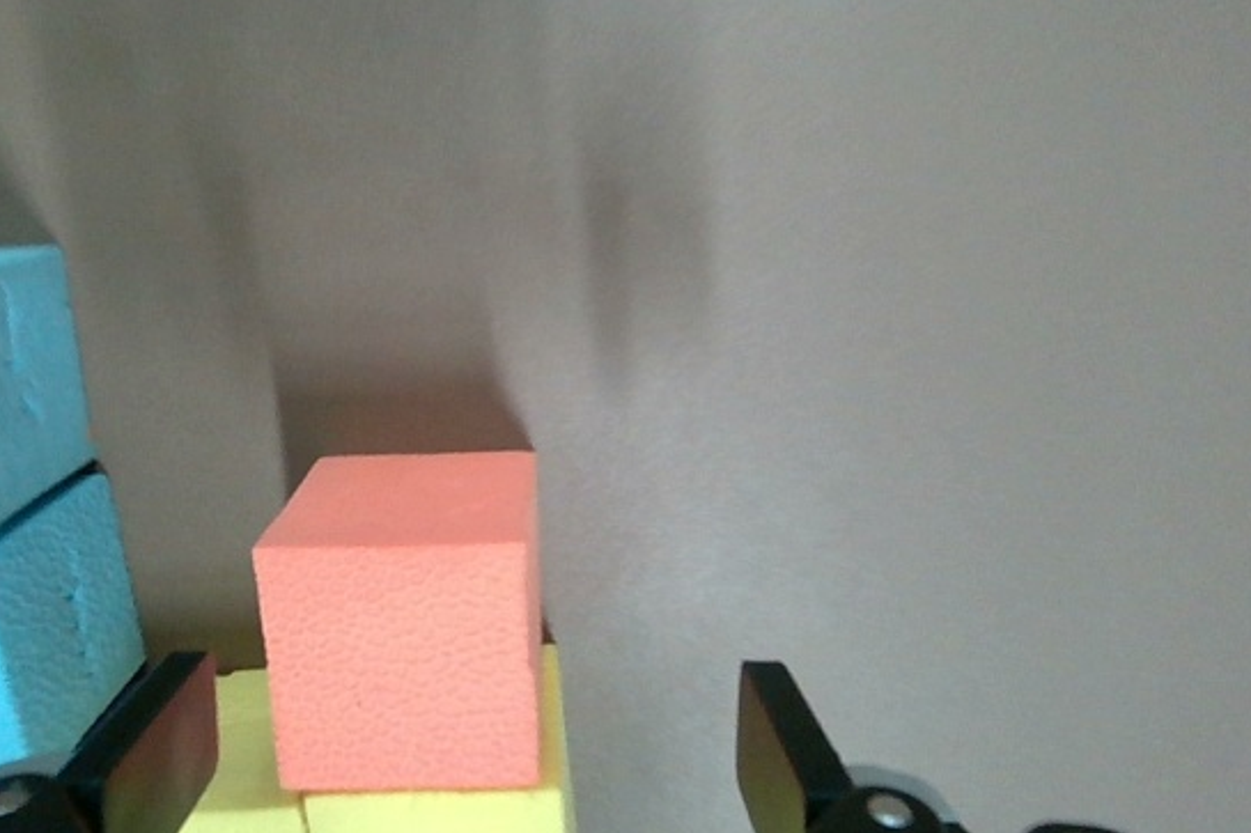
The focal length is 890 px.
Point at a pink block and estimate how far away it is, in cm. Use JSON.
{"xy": [398, 565], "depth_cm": 17.8}
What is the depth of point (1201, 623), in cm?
25.1
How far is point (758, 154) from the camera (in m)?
0.222
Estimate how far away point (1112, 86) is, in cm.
21.6
